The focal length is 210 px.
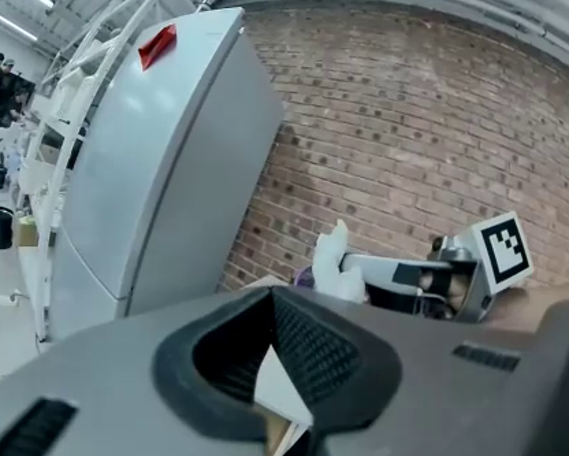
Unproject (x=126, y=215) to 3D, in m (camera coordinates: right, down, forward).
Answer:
(-0.375, -0.016, 0.418)

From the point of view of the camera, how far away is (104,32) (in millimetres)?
829

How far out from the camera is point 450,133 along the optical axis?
2.416 feet

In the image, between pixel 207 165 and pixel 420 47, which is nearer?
pixel 207 165

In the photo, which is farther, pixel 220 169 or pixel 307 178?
pixel 307 178

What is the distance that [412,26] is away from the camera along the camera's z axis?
74.6 cm

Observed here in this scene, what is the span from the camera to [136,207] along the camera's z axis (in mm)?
409

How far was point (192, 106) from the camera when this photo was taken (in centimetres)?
39.7

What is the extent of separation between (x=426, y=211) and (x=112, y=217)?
3.539 ft

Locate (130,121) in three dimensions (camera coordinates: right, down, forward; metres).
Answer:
(-0.427, -0.280, 0.432)

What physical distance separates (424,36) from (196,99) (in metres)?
1.30

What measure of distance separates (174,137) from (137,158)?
0.12m

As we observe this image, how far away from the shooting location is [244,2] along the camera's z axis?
1052 mm

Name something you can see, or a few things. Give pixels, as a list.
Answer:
- wad (330, 274)

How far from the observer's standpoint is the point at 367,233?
842 mm

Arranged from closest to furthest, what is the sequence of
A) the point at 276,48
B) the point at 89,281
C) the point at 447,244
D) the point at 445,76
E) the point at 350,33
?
the point at 447,244 < the point at 89,281 < the point at 445,76 < the point at 350,33 < the point at 276,48

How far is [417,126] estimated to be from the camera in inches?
30.57

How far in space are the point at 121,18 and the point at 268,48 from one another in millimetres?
1084
